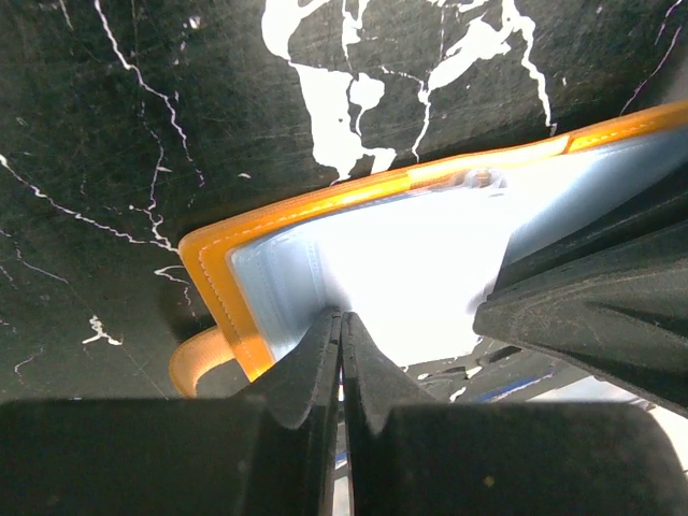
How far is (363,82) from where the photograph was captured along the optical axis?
9.3cm

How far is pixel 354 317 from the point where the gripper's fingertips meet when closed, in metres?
0.02

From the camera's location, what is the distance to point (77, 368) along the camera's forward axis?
132 mm

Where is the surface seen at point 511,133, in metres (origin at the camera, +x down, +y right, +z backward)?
(-0.033, 0.044, -0.122)

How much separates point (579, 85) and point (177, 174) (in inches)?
3.93

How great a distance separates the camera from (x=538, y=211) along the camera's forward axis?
5.47 inches

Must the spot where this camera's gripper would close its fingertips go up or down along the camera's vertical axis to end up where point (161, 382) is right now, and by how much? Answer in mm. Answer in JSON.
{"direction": "down", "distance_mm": 22}

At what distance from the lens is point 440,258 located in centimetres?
14.2

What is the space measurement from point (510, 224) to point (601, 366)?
5.3cm

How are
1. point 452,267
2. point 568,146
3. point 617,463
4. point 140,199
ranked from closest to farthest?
point 617,463, point 140,199, point 568,146, point 452,267

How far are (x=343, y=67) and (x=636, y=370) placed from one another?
125 mm

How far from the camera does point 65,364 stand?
0.420 feet

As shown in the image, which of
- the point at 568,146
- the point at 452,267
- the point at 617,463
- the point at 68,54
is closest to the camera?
the point at 617,463

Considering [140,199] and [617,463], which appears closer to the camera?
[617,463]

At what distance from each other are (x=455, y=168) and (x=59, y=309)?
0.338ft

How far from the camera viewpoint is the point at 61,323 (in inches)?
4.52

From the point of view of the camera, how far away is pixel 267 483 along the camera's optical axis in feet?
0.13

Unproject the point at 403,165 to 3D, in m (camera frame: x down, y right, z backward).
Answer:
(-0.023, 0.015, -0.116)

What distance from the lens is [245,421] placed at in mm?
33

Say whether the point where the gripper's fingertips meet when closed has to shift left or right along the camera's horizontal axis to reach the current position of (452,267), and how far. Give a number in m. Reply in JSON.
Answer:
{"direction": "right", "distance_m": 0.036}

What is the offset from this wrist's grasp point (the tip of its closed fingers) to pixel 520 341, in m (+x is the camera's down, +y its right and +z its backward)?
(0.008, 0.060, -0.003)

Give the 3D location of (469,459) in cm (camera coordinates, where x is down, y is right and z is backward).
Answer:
(1.4, 0.8, -3.1)

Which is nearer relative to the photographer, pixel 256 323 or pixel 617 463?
pixel 617 463

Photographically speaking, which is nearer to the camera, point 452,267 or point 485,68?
point 485,68

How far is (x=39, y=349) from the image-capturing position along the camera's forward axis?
4.71 inches

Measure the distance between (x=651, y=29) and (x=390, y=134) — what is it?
6.9 centimetres

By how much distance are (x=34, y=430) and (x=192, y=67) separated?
64mm
